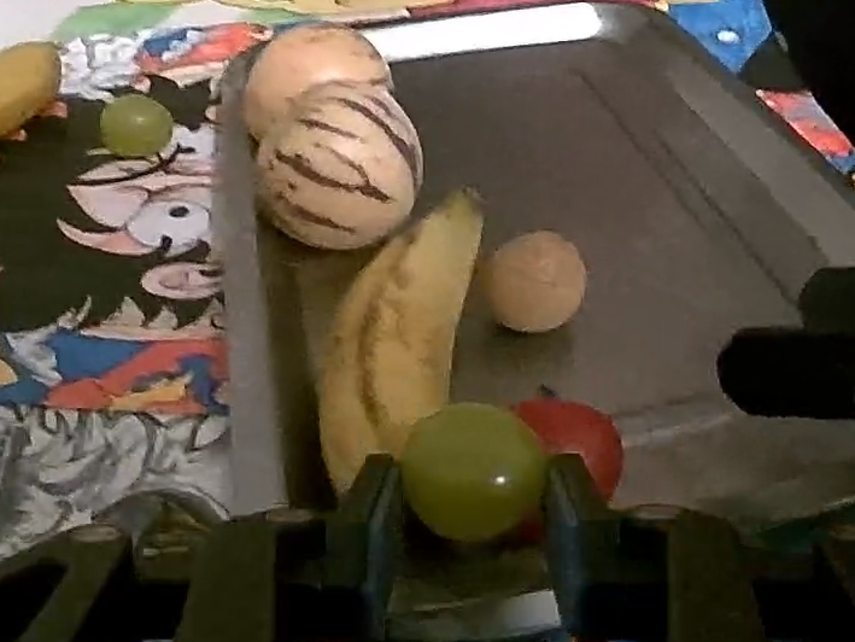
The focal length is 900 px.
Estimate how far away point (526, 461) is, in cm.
14.8
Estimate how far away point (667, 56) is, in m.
0.380
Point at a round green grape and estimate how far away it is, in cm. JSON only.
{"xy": [475, 471], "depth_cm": 14.6}
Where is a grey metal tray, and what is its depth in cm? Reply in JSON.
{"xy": [704, 197], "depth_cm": 30.5}
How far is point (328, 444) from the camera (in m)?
0.188
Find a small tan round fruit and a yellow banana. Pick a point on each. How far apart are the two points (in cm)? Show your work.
Small tan round fruit: pixel (530, 281), depth ≈ 23.5 cm
Yellow banana: pixel (397, 336), depth ≈ 20.5 cm
Gap across the image ≈ 3.5 cm
Depth gap = 23.5 - 20.5 = 3.0 cm
Total distance = √(gap across the image² + depth gap²) = √(3.5² + 3.0²) = 4.6 cm
